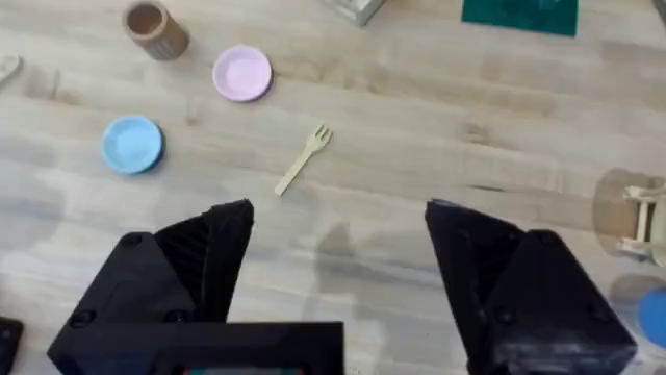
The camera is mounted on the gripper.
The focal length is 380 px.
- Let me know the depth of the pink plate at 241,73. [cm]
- I'd say 52.1 cm.
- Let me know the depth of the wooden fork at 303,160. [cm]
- I'd say 50.1 cm.
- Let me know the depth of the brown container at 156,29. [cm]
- I'd say 47.7 cm.
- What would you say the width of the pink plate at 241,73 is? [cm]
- My estimate is 8.2 cm.
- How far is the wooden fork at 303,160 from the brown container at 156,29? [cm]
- My estimate is 24.6 cm.
